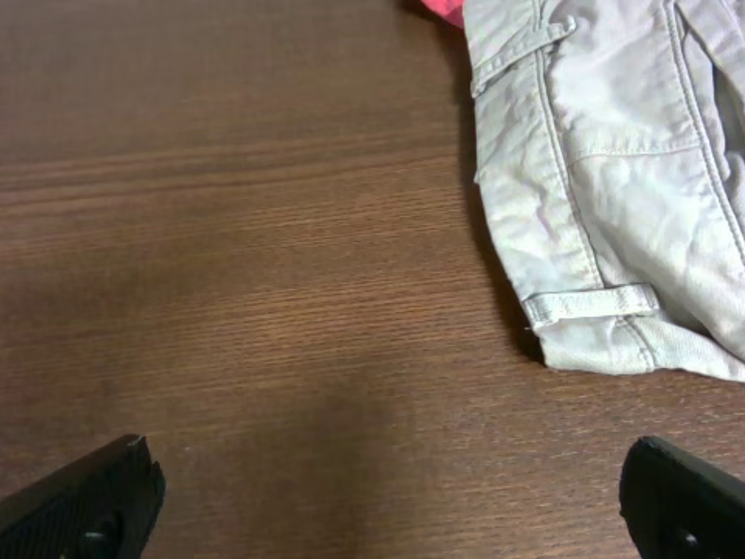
| beige shorts (x, y) | (641, 171) |
